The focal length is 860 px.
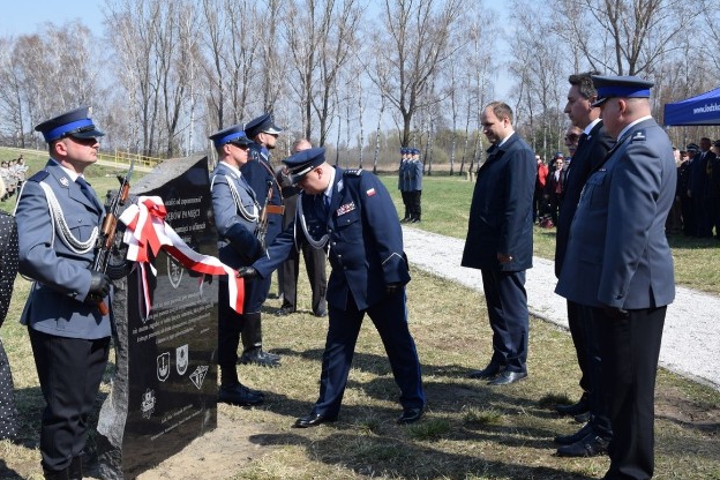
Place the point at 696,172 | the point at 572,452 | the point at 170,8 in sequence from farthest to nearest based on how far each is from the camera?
the point at 170,8, the point at 696,172, the point at 572,452

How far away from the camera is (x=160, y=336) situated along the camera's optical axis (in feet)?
16.5

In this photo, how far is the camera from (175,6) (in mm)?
58056

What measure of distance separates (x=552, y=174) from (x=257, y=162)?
47.6 ft

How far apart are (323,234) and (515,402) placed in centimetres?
192

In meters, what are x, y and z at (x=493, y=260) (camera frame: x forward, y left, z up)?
(6.80, -1.05, -0.16)

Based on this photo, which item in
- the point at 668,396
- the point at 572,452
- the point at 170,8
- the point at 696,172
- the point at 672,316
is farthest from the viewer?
the point at 170,8

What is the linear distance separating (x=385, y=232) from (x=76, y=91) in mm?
64580

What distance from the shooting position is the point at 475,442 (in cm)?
542

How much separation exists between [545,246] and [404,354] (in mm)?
11500

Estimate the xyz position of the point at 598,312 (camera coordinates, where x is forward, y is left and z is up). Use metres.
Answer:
(4.37, -1.19, -0.36)

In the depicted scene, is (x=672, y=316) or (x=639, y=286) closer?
(x=639, y=286)

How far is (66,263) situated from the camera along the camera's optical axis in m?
3.94

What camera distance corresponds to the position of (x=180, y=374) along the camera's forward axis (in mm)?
5307

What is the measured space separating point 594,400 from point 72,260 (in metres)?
3.10

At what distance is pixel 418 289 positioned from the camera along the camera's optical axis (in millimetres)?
11584

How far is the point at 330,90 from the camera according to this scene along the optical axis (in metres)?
56.7

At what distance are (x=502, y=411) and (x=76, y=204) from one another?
3.34 m

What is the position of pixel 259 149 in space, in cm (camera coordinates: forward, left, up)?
(823, 97, 87)

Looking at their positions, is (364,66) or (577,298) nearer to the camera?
(577,298)

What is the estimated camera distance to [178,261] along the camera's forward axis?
4977 mm

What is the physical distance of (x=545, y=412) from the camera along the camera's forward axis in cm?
608

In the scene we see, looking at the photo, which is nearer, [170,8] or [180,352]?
[180,352]
